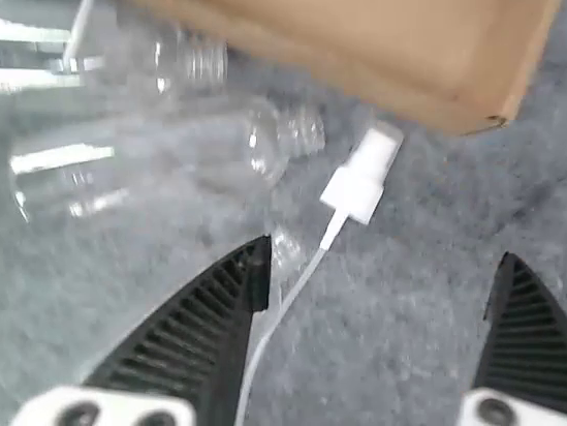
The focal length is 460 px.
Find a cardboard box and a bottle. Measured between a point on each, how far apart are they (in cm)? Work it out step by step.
Cardboard box: at (427, 22), depth ≈ 21.7 cm
Bottle: at (231, 144), depth ≈ 21.2 cm
Offset in the image plane ≈ 10.7 cm
Depth offset = 21.7 - 21.2 = 0.5 cm
Total distance = √(offset in the image plane² + depth offset²) = √(10.7² + 0.5²) = 10.7 cm
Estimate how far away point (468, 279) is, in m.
0.214
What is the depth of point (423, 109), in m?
0.184
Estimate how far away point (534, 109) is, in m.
0.216
